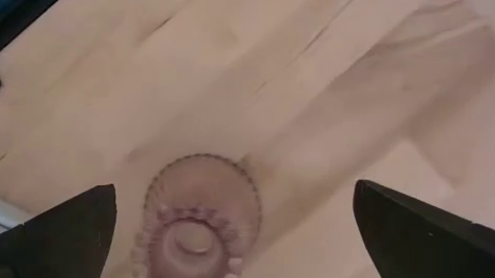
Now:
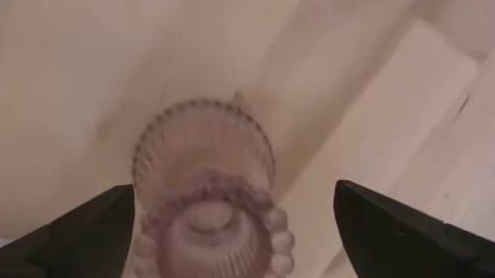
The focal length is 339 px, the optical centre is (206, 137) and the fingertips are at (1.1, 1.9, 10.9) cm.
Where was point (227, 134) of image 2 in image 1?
[226, 184]
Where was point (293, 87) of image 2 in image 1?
[295, 161]
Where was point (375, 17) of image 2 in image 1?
[371, 127]
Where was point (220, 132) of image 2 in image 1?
[222, 181]
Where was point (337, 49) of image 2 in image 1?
[334, 143]
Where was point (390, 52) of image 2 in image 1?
[378, 158]
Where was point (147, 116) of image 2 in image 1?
[169, 157]
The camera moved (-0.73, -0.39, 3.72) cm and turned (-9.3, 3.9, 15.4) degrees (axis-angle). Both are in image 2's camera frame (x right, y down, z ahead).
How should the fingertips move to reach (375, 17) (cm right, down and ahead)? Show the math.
Same point in image 1: (371, 127)
Lens distortion: small
Without the rotation = (371, 127) rotated by (9.3, -3.9, -15.4) degrees = (332, 32)
Parallax in x = 332 - 375 = -43 px
Pixels from centre = 332 - 206 = 126 px
Depth = (focal length × move right - pixels from centre × move ahead) / parallax = (339 × (-0.73) - 126 × 3.72) / (-43) = (-247.47 - 468.72) / (-43) = -716.19 / (-43) = 16.7 cm
Right of the camera = (x - centre x) × depth / focal length = (375 - 206) × 16.7 / 339 = 8.3 cm
Down from the camera = (y - centre y) × depth / focal length = (17 - 137) × 16.7 / 339 = -5.9 cm
Offset = (right, down, depth) - fingertips = (8.3, -5.9, 16.7) - (1.1, 1.9, 10.9) = (7.2, -7.8, 5.8) cm
Between the fingers? no
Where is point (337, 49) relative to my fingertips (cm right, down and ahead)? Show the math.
Same point in image 1: (334, 143)
Lens distortion: small
Without the rotation = (334, 143) rotated by (9.3, -3.9, -15.4) degrees = (300, 58)
Parallax in x = 300 - 337 = -37 px
Pixels from centre = 300 - 206 = 94 px
Depth = (focal length × move right - pixels from centre × move ahead) / parallax = (339 × (-0.73) - 94 × 3.72) / (-37) = (-247.47 - 349.68) / (-37) = -597.15 / (-37) = 16.1 cm
Right of the camera = (x - centre x) × depth / focal length = (337 - 206) × 16.1 / 339 = 6.2 cm
Down from the camera = (y - centre y) × depth / focal length = (49 - 137) × 16.1 / 339 = -4.2 cm
Offset = (right, down, depth) - fingertips = (6.2, -4.2, 16.1) - (1.1, 1.9, 10.9) = (5.1, -6.1, 5.2) cm
Between the fingers? no
